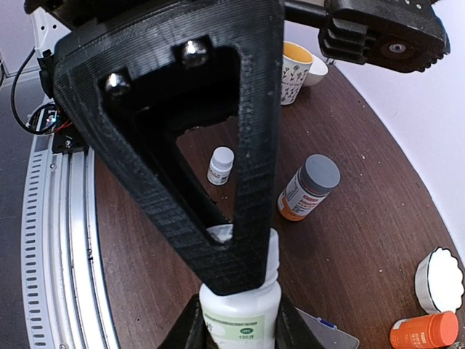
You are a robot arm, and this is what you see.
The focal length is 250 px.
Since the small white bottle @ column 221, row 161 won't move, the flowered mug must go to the left in the image to meet it.
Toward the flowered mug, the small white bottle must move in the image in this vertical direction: up.
